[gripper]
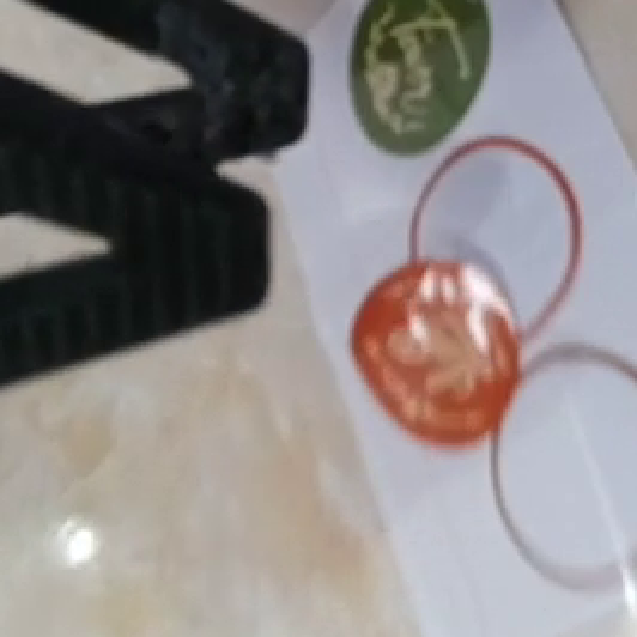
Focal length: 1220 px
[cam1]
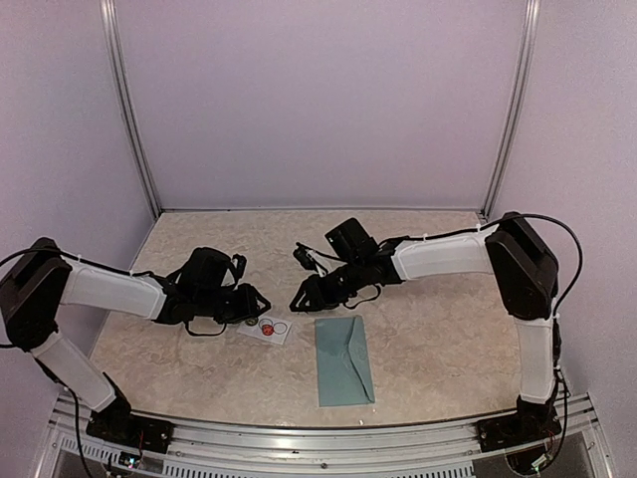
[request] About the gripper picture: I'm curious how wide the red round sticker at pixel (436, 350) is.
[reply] 2.8 cm
